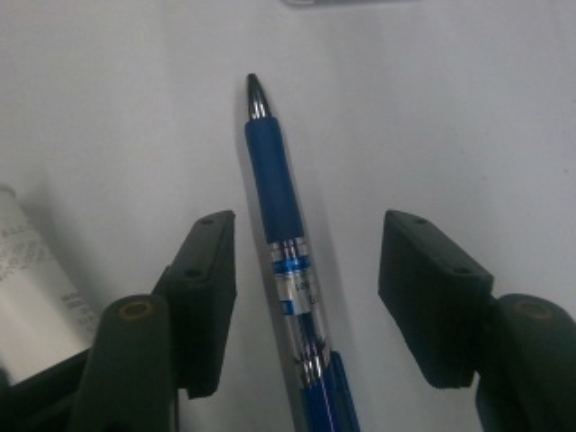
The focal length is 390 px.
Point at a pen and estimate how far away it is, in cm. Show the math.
Location: (326, 395)
Edge pixels: (272, 260), (308, 251)
Size in pixels = sqrt((308 - 272)^2 + (260 - 251)^2) = 37 px
Real size: about 1.1 cm
Depth = focal length * real size / size in pixels = 390 * 1.1 / 37 = 11.6 cm
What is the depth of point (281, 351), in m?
0.121
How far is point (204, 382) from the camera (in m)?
0.071
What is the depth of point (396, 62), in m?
0.136
